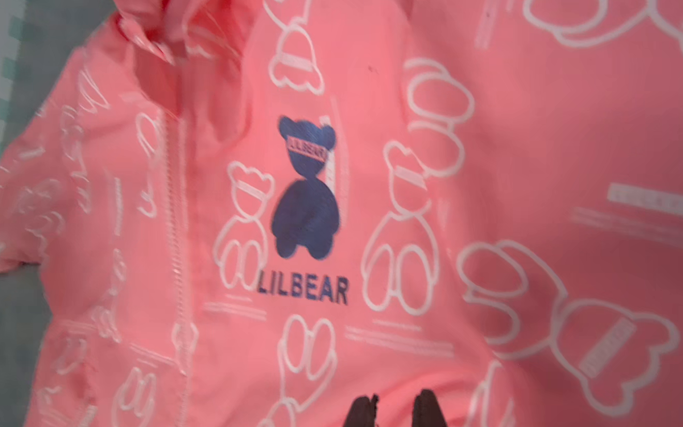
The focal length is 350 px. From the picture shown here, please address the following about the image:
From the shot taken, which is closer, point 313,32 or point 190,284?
point 313,32

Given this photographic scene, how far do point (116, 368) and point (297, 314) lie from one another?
179 millimetres

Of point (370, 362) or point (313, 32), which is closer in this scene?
point (370, 362)

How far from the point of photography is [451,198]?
127 mm

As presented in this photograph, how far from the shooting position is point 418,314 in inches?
5.19

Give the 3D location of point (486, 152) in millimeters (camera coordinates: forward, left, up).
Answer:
(121, -53, 21)

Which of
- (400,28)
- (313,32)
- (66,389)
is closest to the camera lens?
(400,28)

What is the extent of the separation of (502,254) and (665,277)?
4.8cm

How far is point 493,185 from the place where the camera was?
0.12m

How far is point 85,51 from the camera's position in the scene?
29.4 centimetres

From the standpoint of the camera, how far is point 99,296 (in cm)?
30.0

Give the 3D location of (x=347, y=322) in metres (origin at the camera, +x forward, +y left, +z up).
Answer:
(0.151, -0.004, -0.044)

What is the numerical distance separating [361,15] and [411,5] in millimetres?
22

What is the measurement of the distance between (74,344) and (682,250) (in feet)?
1.30

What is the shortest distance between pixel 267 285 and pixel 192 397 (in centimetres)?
8.4

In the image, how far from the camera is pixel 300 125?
174mm

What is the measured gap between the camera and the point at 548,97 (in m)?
0.11

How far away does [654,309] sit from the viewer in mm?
93

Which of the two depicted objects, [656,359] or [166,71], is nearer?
[656,359]

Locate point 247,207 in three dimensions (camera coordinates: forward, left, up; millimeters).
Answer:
(201, 50, 3)

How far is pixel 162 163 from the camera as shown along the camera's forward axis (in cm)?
25.2

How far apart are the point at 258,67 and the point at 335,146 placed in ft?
0.20

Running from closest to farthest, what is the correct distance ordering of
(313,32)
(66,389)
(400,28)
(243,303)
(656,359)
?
(656,359)
(400,28)
(313,32)
(243,303)
(66,389)
